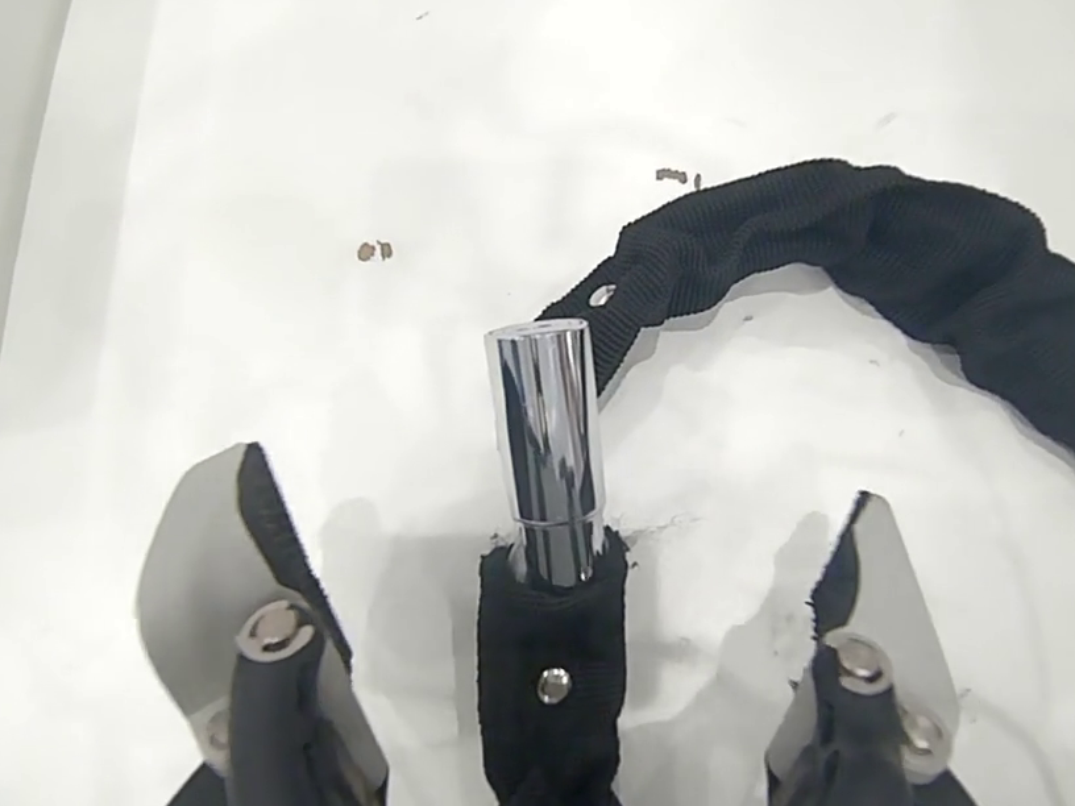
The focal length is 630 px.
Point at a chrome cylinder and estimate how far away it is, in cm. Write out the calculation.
Location: (542, 362)
Edges: (536, 323), (567, 587)
Size in the image = √((567 − 536)² + (587 − 323)²) = 266 px
True size ≈ 4.7 cm
Depth = focal length × true size / size in the image = 630 × 4.7 / 266 = 11.1 cm
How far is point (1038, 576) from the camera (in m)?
0.14
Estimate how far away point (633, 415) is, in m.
0.15
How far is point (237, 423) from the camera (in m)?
0.16
